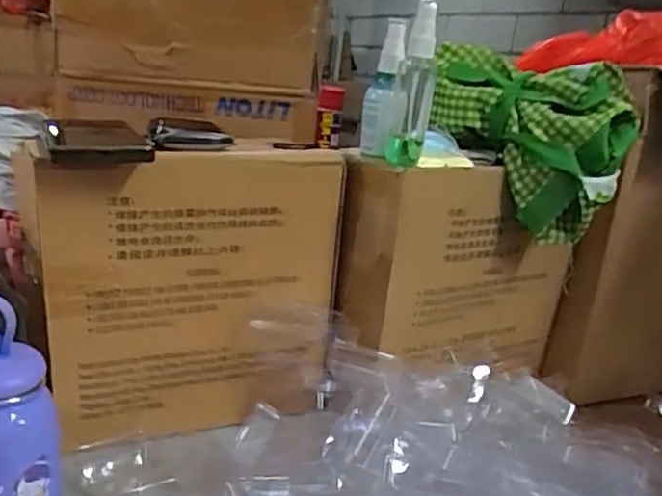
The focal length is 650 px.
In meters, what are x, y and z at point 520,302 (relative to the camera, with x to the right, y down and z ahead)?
(0.215, 0.066, 0.755)

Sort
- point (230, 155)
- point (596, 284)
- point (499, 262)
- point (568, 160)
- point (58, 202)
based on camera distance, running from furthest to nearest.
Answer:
1. point (596, 284)
2. point (499, 262)
3. point (568, 160)
4. point (230, 155)
5. point (58, 202)

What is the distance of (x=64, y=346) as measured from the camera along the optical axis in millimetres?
550

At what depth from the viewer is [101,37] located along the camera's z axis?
80.2 centimetres

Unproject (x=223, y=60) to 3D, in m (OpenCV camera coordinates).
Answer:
(-0.132, -0.221, 0.806)

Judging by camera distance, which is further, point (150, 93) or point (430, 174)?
point (150, 93)

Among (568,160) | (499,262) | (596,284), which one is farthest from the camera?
(596,284)

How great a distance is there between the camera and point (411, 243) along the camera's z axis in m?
0.621

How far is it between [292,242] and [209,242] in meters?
0.084

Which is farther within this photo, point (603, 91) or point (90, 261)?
point (603, 91)

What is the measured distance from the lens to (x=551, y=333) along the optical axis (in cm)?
80.1

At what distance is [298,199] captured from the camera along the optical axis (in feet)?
2.041

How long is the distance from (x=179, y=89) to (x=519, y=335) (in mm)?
504

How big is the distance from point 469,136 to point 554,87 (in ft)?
0.308

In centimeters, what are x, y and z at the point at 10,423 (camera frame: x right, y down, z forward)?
(-21.5, 11.7, 40.8)

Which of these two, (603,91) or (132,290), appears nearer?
(132,290)

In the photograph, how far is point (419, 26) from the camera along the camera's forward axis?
60.8cm

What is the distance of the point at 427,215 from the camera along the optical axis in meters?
0.618

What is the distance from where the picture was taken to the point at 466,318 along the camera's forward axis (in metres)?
0.713

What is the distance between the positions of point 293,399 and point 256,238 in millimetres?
165

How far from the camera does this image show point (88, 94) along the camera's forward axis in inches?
32.13

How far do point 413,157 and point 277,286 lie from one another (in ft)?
0.579

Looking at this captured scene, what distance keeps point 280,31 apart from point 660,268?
1.808 feet
